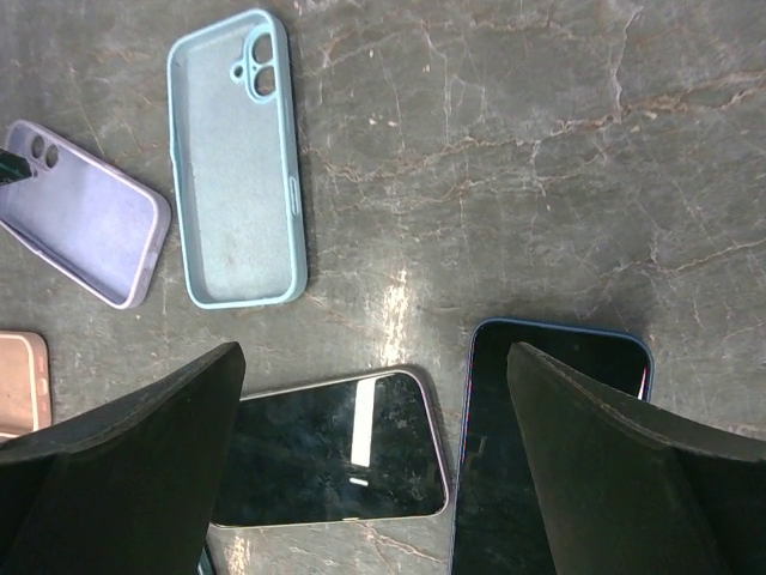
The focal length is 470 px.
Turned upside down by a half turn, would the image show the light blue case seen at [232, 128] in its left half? no
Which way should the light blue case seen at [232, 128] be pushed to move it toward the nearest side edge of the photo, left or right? left
